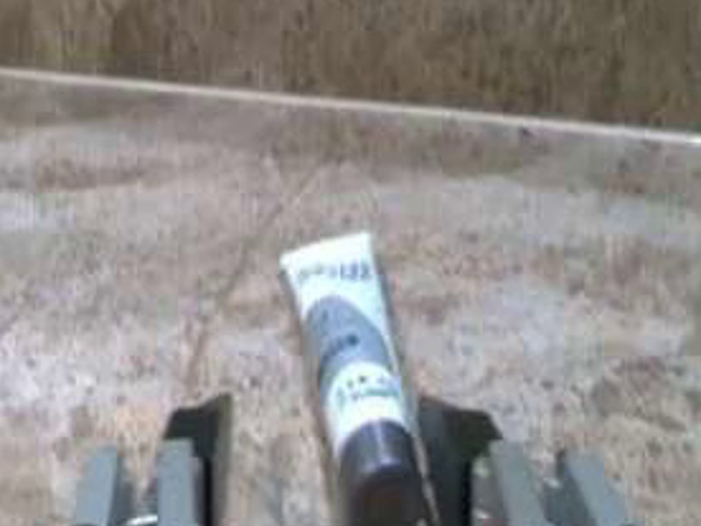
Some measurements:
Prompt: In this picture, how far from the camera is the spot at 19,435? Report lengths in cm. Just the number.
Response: 25.4

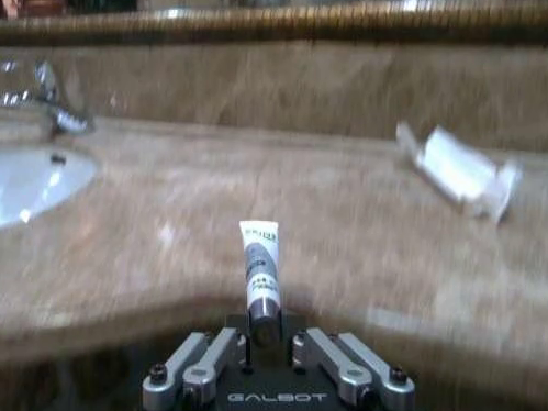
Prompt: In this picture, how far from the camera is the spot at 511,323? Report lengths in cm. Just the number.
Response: 39.4

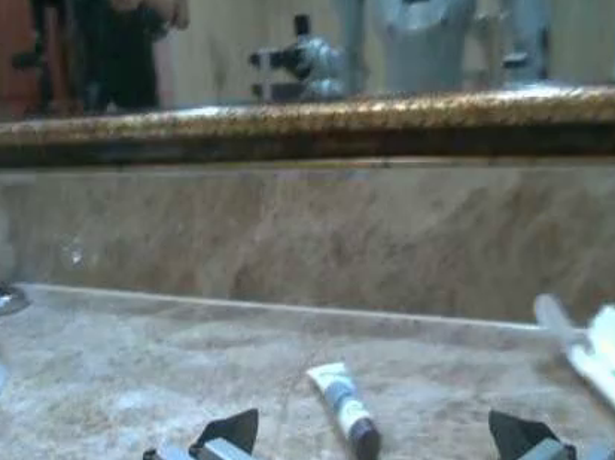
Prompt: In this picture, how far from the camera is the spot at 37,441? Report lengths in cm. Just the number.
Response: 40.1

